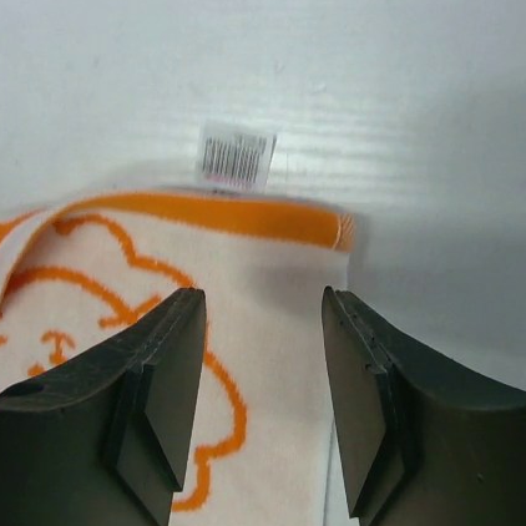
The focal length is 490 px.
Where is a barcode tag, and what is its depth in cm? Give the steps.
Position in the image: (236, 158)
Edges: (200, 152), (270, 164)
Apparent span = sqrt((270 - 200)^2 + (164 - 152)^2) = 71 px
Real span: about 2.9 cm
Depth = focal length * real span / apparent span = 490 * 2.9 / 71 = 20.0 cm
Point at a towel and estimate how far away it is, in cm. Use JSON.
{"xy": [94, 263], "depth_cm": 21.7}
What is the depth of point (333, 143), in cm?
17.7
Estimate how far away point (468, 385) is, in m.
0.073
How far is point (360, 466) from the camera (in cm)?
9.6
